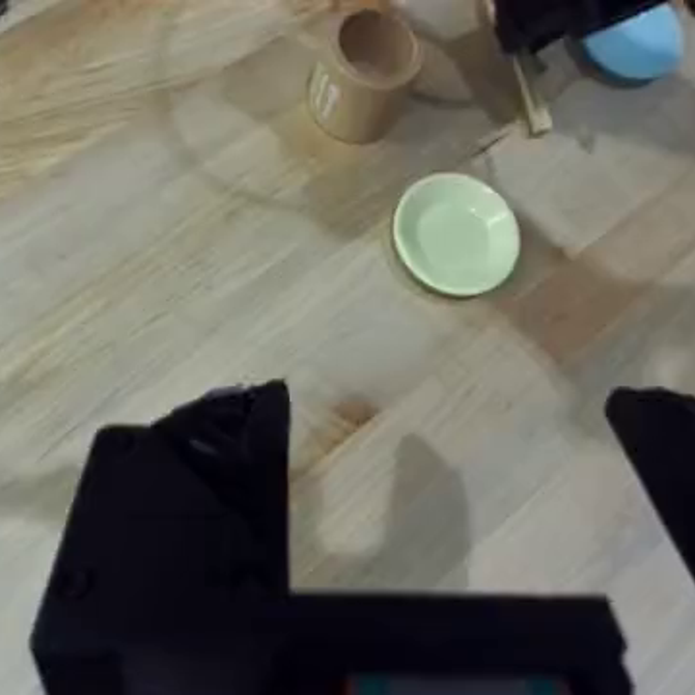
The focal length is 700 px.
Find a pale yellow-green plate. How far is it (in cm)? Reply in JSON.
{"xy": [454, 224], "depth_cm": 43.4}
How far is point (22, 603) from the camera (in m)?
0.347
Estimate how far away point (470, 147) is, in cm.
45.4
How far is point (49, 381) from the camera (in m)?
0.376
